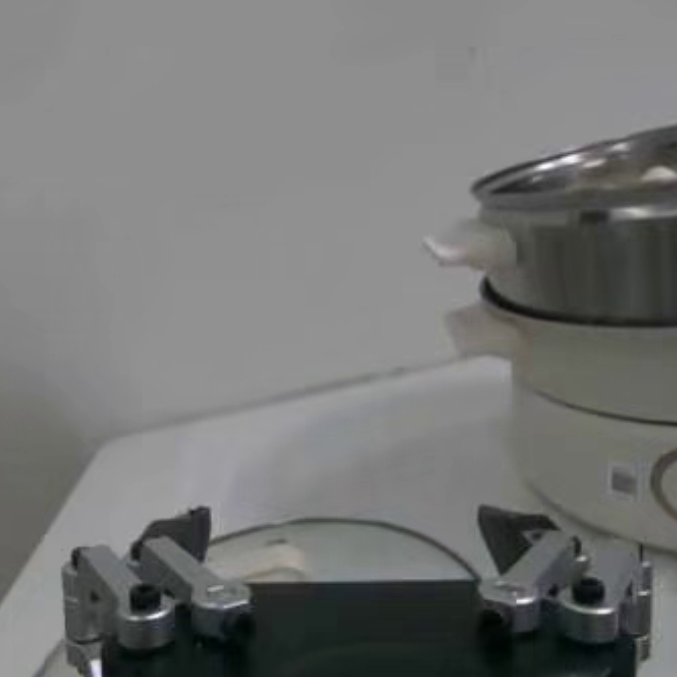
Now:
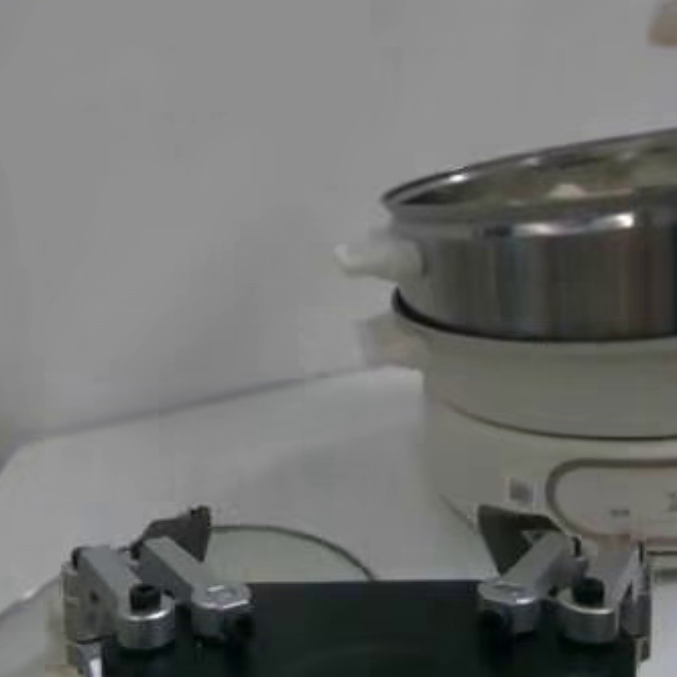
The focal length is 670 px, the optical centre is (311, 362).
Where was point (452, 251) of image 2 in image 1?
[546, 238]
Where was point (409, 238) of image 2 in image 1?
[501, 227]
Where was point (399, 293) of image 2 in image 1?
[488, 283]
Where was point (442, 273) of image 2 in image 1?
[536, 260]
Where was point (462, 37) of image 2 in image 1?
[540, 22]
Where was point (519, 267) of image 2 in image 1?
[618, 252]
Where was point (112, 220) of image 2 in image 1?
[193, 221]
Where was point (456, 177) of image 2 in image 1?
[547, 165]
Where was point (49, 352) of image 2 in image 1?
[134, 351]
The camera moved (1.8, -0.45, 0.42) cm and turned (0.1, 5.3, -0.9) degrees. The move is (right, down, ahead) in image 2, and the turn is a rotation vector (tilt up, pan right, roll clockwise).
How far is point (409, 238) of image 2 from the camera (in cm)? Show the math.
Match in image 1: (501, 227)
Lens distortion: small
With the camera's turn undone = (501, 227) rotated by (-0.1, -5.3, 0.9) degrees = (438, 234)
Disparity in x = 438 - 409 = 29 px
Pixels from centre = 438 - 311 = 127 px
Depth = (focal length * move right - pixels from centre * move ahead) / disparity = (670 * 1.8 - 127 * 0.42) / 29 = (1206 - 53.34) / 29 = 1152.66 / 29 = 39.7 cm
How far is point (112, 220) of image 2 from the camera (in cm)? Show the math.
Match in image 1: (193, 221)
Lens distortion: small
With the camera's turn undone = (193, 221) rotated by (-0.1, -5.3, 0.9) degrees = (130, 217)
Disparity in x = 130 - 112 = 18 px
Pixels from centre = 130 - 311 = -181 px
Depth = (focal length * move right - pixels from centre * move ahead) / disparity = (670 * 1.8 - (-181) * 0.42) / 18 = (1206 - (-76.02)) / 18 = 1282.02 / 18 = 71.2 cm
